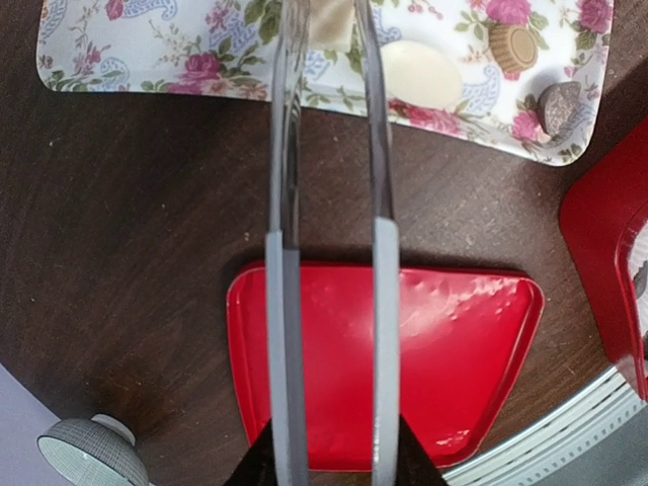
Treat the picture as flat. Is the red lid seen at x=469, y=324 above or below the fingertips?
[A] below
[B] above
B
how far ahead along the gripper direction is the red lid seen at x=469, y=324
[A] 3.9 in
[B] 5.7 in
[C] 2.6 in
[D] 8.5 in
A
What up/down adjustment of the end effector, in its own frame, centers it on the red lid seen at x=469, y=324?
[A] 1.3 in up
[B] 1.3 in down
B
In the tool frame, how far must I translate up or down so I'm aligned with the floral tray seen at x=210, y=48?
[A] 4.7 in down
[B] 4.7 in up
B
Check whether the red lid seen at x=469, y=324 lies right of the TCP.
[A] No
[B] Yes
B
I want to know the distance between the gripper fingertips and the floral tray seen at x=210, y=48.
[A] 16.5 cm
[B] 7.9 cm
A
